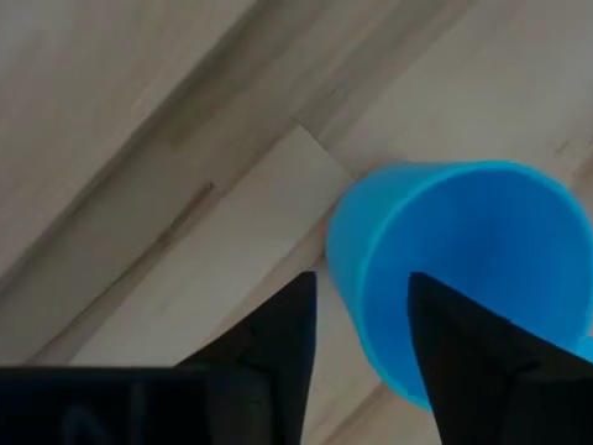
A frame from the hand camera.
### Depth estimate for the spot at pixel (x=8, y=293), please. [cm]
roughly 20.7 centimetres

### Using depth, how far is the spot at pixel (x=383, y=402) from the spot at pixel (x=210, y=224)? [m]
roughly 0.144 metres

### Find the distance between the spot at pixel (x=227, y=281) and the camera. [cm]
roughly 21.3 centimetres

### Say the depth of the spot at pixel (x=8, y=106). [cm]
roughly 15.3 centimetres

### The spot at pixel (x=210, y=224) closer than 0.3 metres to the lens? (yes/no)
yes

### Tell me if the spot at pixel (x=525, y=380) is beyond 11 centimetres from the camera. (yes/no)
no

